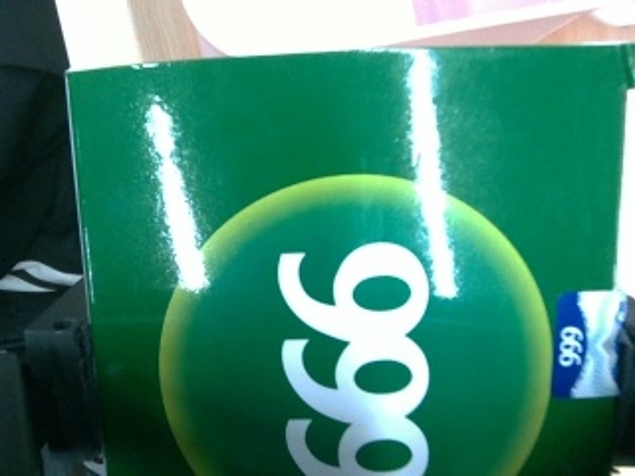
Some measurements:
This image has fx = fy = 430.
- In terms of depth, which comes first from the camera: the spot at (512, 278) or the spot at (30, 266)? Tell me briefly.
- The spot at (512, 278) is closer to the camera.
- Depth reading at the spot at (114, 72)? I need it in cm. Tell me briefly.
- Somewhere near 5.9 cm.
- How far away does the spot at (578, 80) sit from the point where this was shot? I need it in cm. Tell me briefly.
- It's roughly 6.3 cm from the lens.
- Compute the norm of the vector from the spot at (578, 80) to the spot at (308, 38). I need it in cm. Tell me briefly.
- It comes to 22.8 cm.
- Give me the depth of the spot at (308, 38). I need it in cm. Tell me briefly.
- It's roughly 26.4 cm from the lens.
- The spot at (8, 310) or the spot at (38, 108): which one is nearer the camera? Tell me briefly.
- Looks like the spot at (38, 108).
